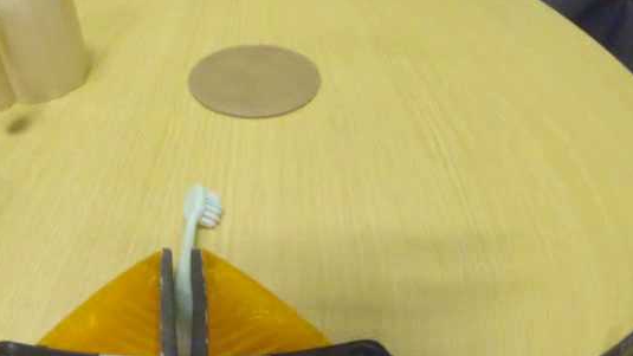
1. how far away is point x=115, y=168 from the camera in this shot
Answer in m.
0.196 m
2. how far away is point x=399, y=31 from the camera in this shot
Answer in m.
0.355 m
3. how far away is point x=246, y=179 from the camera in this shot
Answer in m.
0.207 m
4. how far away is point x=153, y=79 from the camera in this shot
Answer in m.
0.263 m
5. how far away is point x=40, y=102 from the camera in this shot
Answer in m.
0.225 m
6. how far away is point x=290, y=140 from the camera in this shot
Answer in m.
0.234 m
